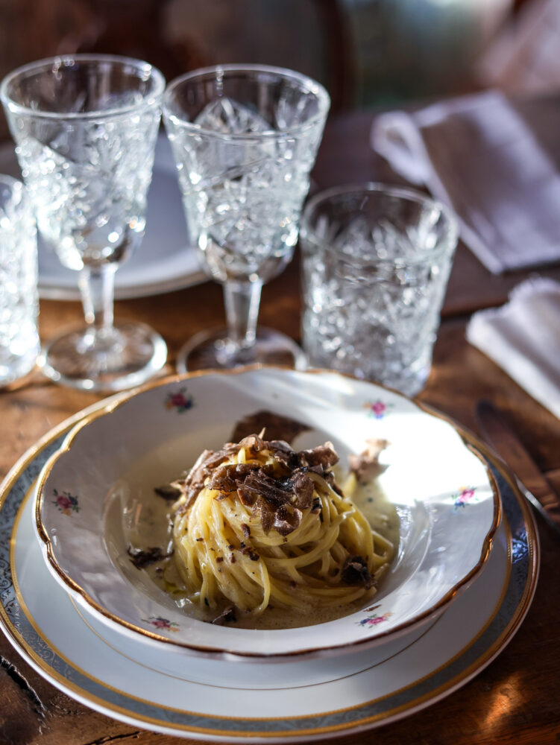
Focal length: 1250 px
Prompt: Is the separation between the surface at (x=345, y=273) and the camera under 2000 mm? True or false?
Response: True.

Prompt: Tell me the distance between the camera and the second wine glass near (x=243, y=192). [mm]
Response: 709 mm.

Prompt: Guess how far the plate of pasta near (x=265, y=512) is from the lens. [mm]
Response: 586 mm.

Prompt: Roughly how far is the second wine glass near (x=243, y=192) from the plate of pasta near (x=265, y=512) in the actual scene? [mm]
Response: 209 mm.

